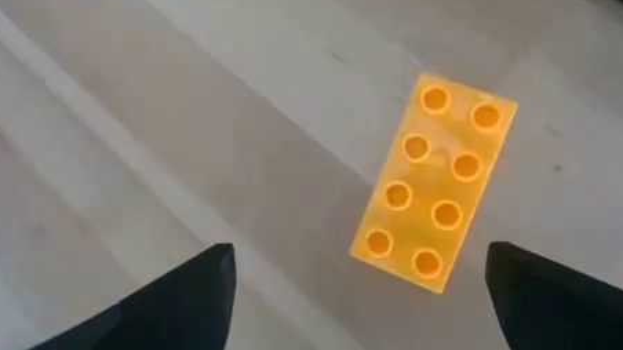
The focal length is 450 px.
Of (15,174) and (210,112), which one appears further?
(15,174)

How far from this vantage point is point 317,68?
0.570 ft

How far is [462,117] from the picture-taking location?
0.467 ft

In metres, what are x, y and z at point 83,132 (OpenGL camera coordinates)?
(-0.101, 0.019, -0.200)

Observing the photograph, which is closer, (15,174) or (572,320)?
(572,320)

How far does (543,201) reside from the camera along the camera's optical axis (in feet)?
0.495

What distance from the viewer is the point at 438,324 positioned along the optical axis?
15.7cm

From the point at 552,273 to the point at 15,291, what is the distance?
222 mm

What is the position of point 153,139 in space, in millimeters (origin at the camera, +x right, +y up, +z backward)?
(-67, 15, -190)

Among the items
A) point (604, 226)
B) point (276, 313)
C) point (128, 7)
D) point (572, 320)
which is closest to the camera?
point (572, 320)

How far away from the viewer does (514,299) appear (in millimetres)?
92

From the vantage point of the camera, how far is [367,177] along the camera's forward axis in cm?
16.6

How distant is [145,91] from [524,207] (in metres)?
0.157

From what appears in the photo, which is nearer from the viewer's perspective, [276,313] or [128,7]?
[276,313]

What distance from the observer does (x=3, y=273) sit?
20.7 cm

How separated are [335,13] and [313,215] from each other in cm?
7.8

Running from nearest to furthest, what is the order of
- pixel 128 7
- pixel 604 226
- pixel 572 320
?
pixel 572 320 → pixel 604 226 → pixel 128 7

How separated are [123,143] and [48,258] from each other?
0.063 metres

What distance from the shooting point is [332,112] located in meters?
0.171

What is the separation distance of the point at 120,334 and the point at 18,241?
17.9 centimetres

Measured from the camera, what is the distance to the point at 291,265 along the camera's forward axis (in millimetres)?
172

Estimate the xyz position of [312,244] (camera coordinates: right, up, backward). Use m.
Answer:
(0.000, -0.027, -0.170)
